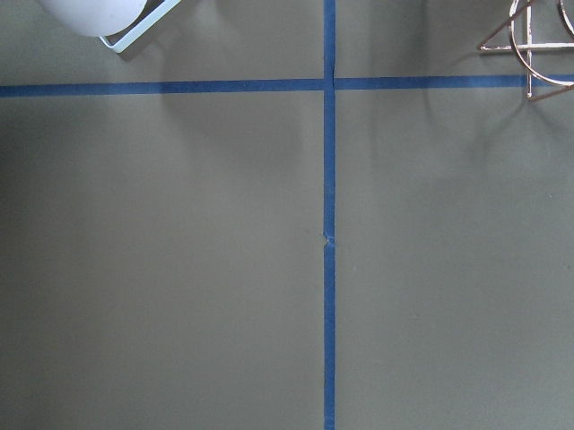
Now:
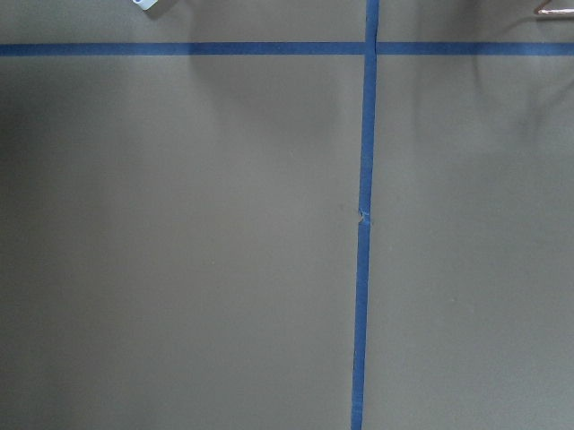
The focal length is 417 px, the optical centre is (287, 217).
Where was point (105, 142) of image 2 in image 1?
[83, 176]
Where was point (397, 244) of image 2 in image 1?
[361, 264]
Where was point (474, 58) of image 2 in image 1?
[425, 91]
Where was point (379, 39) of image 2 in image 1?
[337, 76]
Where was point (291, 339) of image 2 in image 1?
[264, 358]
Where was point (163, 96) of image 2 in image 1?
[137, 132]
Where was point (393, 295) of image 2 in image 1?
[359, 313]
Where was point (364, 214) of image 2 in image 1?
[329, 238]
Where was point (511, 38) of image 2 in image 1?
[458, 72]
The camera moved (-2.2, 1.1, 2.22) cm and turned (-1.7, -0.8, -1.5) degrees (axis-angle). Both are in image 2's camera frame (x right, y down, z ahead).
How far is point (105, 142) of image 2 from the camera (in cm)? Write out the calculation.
Match in image 1: (83, 176)
Lens distortion: small
Without the rotation = (83, 176) rotated by (1.7, 0.8, 1.5) degrees = (91, 159)
Shift in y = 159 - 142 = 17 px
Pixels from centre = 159 - 217 = -58 px
Depth = (focal length * move down - pixels from centre * move ahead) / shift = (417 * 1.1 - (-58) * 2.22) / 17 = (458.7 - (-128.76)) / 17 = 587.46 / 17 = 34.6 cm
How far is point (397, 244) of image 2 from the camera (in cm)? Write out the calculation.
Match in image 1: (361, 264)
Lens distortion: small
Without the rotation = (361, 264) rotated by (1.7, 0.8, 1.5) degrees = (366, 254)
Shift in x = 366 - 397 = -31 px
Pixels from centre = 366 - 287 = 79 px
Depth = (focal length * move right - pixels from centre * move ahead) / shift = (417 * (-2.2) - 79 * 2.22) / (-31) = (-917.4 - 175.38) / (-31) = -1092.78 / (-31) = 35.3 cm
